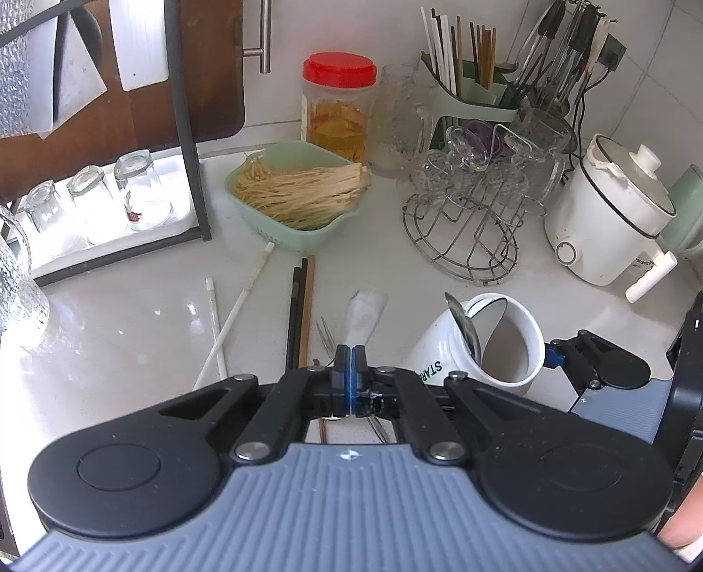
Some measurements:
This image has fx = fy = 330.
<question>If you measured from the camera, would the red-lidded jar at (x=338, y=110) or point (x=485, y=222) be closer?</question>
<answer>The red-lidded jar at (x=338, y=110)</answer>
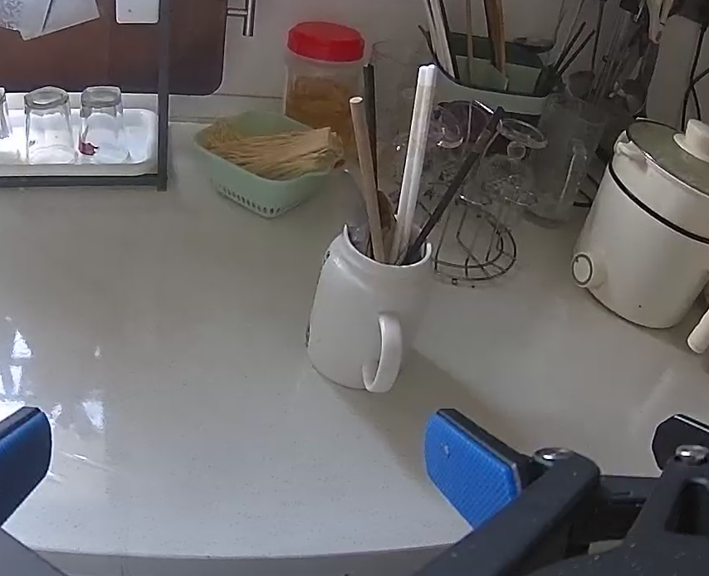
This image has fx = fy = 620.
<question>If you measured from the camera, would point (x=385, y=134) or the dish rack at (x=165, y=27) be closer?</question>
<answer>The dish rack at (x=165, y=27)</answer>
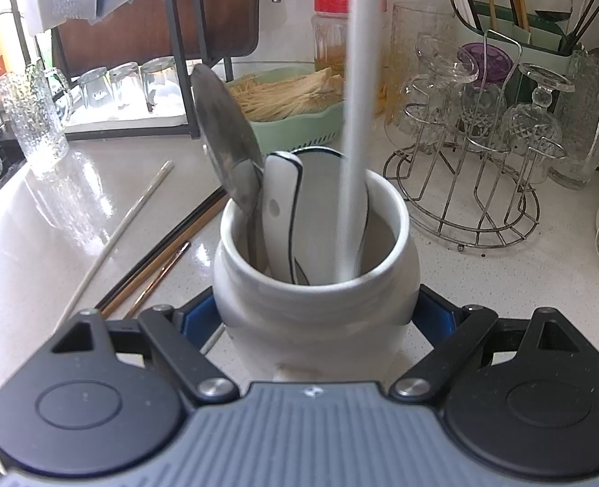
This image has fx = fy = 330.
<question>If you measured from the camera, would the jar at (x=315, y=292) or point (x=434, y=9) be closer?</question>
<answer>The jar at (x=315, y=292)</answer>
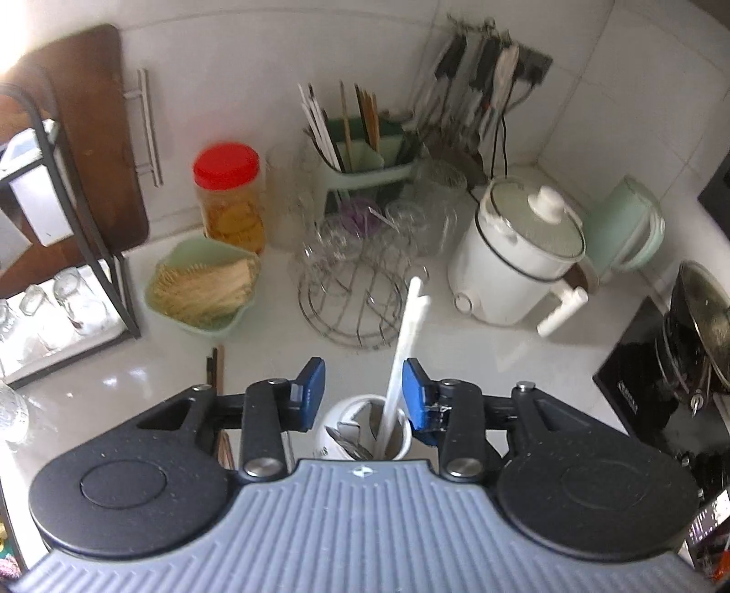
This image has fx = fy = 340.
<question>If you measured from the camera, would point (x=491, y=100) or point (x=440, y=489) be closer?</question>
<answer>Point (x=440, y=489)</answer>
